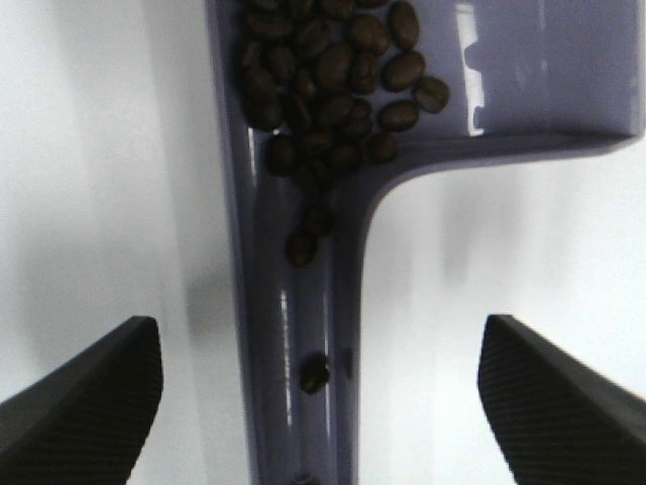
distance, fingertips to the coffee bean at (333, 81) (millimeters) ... 71
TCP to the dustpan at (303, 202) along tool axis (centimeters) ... 3.6
